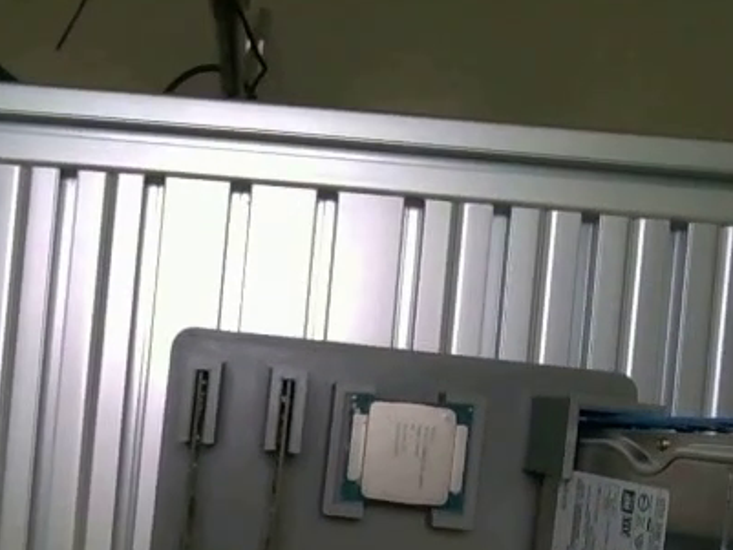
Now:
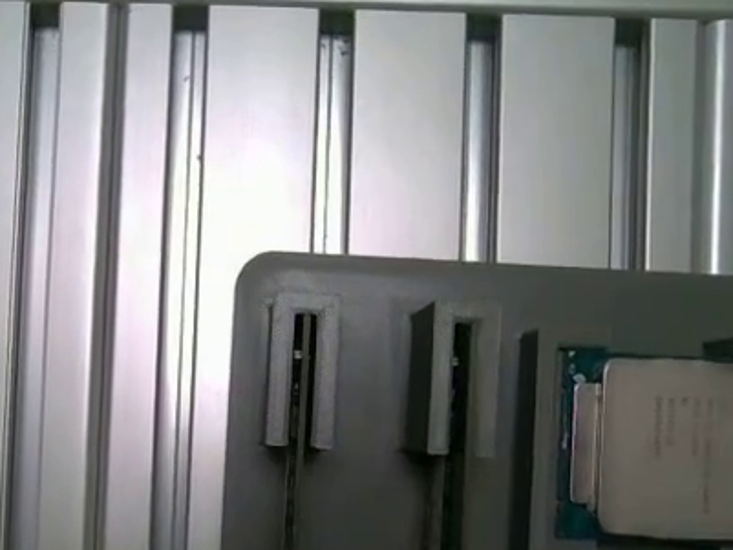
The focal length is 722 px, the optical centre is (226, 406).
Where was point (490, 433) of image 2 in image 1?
[299, 440]
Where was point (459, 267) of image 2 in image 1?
[300, 343]
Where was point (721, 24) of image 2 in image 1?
[466, 205]
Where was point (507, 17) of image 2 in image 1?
[341, 193]
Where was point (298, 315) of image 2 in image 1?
[197, 371]
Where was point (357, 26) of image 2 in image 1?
[253, 192]
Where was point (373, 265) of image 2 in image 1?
[250, 338]
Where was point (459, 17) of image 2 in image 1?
[313, 190]
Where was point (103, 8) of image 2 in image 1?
[103, 175]
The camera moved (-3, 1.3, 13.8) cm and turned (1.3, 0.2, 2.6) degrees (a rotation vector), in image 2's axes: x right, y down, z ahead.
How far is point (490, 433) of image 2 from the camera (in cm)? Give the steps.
Match in image 1: (299, 440)
Lens distortion: small
Corrected for the turn = (299, 440) rotated by (-1.3, -0.2, -2.6) degrees = (298, 453)
Shift in x = 298 - 490 = -192 px
Pixels from centre = 298 - 226 = 72 px
Depth = (focal length * move right - pixels from centre * move ahead) / shift = (722 * (-3) - 72 * 13.8) / (-192) = (-2166 - 993.6) / (-192) = -3159.6 / (-192) = 16.5 cm
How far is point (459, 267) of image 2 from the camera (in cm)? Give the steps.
Match in image 1: (300, 343)
Lens distortion: small
Corrected for the turn = (300, 343) rotated by (-1.3, -0.2, -2.6) degrees = (295, 356)
Shift in x = 295 - 459 = -164 px
Pixels from centre = 295 - 226 = 69 px
Depth = (focal length * move right - pixels from centre * move ahead) / shift = (722 * (-3) - 69 * 13.8) / (-164) = (-2166 - 952.2) / (-164) = -3118.2 / (-164) = 19.0 cm
